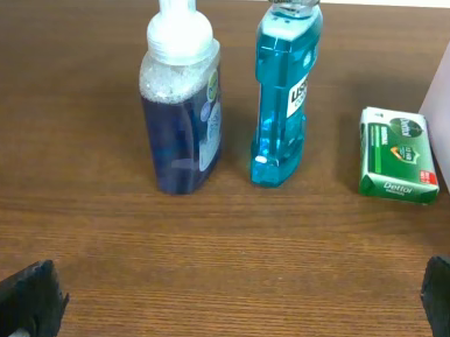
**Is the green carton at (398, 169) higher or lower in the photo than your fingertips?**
Higher.

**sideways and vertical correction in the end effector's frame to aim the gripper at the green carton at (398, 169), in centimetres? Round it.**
Right by 12 centimetres; down by 7 centimetres.

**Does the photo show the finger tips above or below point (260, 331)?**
Above.

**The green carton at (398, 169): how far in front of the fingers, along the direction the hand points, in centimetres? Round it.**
Approximately 18 centimetres.

